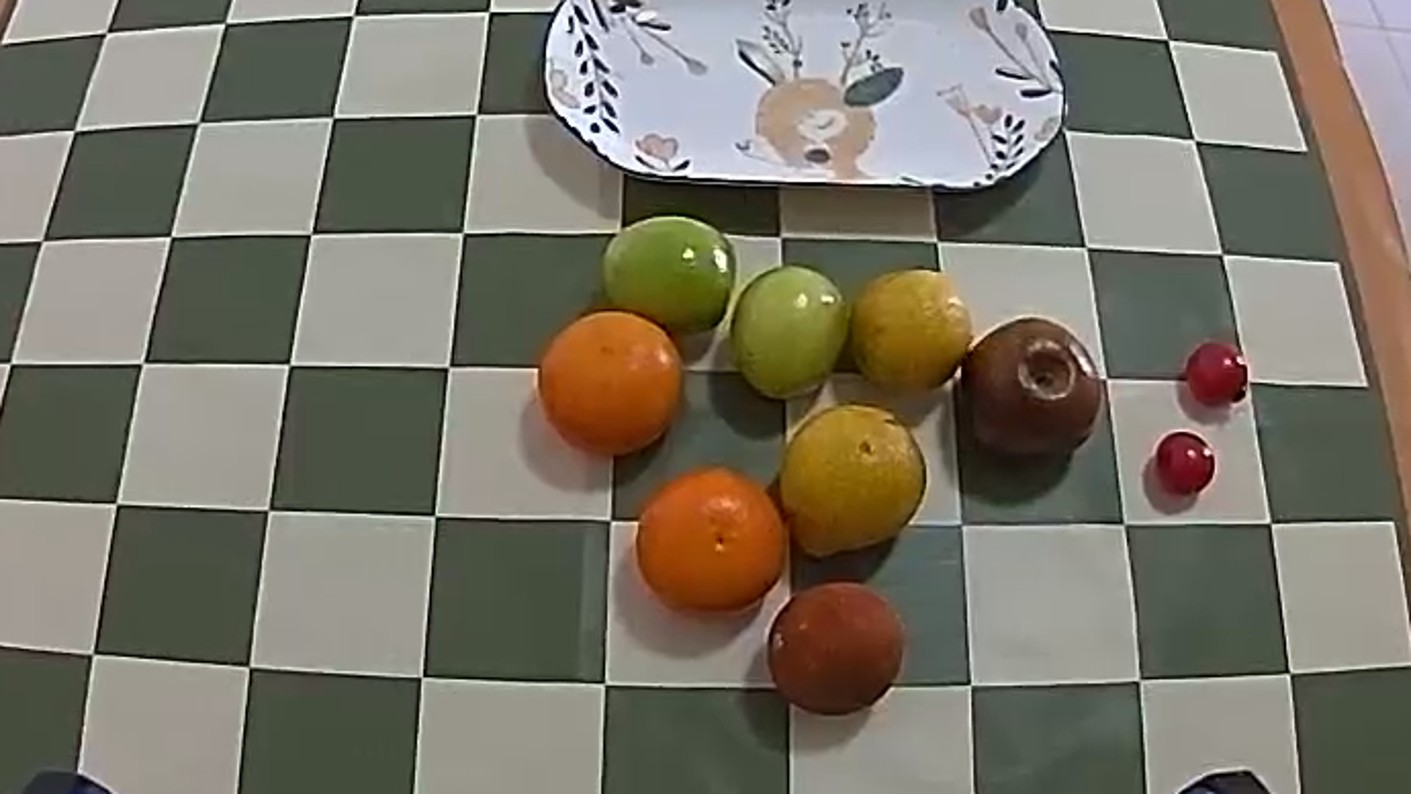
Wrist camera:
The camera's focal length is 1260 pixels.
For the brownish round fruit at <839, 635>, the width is 56 millimetres.
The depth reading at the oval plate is 675 millimetres.
